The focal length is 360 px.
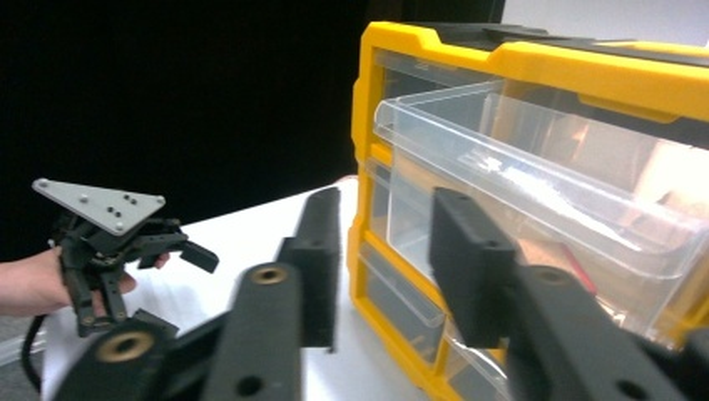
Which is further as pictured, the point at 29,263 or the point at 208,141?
the point at 208,141

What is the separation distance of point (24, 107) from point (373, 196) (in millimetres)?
1071

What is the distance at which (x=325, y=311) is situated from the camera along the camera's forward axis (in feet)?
0.26

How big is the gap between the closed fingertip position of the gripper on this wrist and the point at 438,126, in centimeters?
5.0

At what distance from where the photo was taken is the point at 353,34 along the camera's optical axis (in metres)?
1.35

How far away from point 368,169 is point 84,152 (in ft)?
3.52

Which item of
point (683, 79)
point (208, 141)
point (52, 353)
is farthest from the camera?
point (208, 141)

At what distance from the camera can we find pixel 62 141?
1005 mm

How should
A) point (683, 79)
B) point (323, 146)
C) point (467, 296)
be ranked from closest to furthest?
point (467, 296) < point (683, 79) < point (323, 146)

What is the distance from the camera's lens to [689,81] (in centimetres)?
13.6

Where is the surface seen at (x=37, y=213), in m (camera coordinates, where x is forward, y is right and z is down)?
(1.048, -0.919, 0.039)

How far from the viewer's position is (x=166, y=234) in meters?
0.39

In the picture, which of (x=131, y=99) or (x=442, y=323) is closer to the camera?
(x=442, y=323)

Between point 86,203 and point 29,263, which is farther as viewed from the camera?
point 29,263

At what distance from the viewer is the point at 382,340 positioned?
1.278 feet

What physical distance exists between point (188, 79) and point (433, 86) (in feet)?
3.49

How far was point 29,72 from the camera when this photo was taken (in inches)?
35.78

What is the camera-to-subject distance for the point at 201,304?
43.6 cm

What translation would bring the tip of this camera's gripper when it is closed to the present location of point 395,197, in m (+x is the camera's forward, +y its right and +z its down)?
(0.072, 0.012, -0.007)

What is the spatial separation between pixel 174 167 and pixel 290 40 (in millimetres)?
576

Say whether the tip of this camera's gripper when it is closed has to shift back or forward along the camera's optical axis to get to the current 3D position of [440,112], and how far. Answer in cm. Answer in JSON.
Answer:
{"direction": "forward", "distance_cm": 6.6}

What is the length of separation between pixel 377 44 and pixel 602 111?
0.17 meters

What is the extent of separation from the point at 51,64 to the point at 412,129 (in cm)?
115.7

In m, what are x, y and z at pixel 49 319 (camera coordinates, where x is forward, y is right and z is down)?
(0.407, -0.344, 0.136)

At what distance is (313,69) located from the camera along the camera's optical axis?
132.5 centimetres

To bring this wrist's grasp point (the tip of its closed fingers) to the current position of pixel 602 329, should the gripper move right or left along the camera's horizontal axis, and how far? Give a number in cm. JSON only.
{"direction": "right", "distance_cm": 3.1}

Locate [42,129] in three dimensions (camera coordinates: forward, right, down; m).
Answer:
(0.969, -0.837, -0.189)
